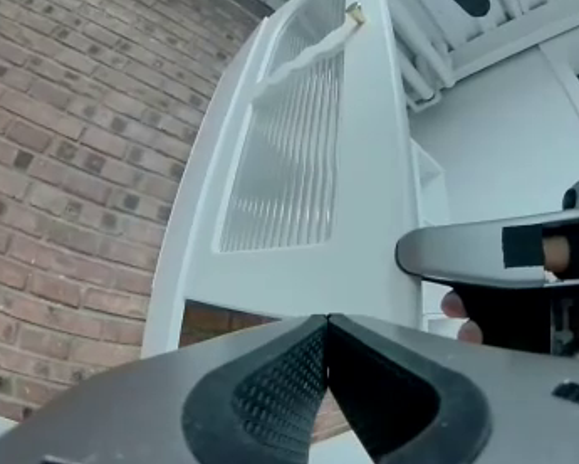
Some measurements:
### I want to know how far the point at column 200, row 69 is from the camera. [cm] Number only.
73.3

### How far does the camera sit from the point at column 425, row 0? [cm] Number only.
103.0

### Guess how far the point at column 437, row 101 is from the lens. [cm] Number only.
134.0

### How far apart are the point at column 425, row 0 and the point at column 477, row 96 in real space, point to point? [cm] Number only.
71.1

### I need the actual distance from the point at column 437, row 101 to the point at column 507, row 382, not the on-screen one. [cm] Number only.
180.5

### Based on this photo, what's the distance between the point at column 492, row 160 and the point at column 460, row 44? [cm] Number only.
94.6

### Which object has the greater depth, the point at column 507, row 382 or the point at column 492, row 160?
point at column 492, row 160

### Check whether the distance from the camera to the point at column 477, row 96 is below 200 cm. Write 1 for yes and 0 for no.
1

